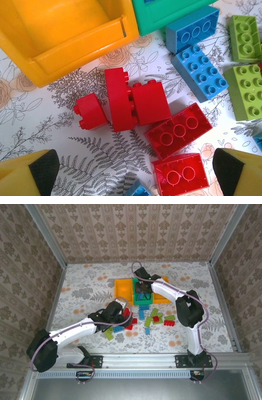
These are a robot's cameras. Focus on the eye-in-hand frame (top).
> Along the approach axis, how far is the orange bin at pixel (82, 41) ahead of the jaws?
Around 9.5 cm forward.
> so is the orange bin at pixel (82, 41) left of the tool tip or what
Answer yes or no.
yes
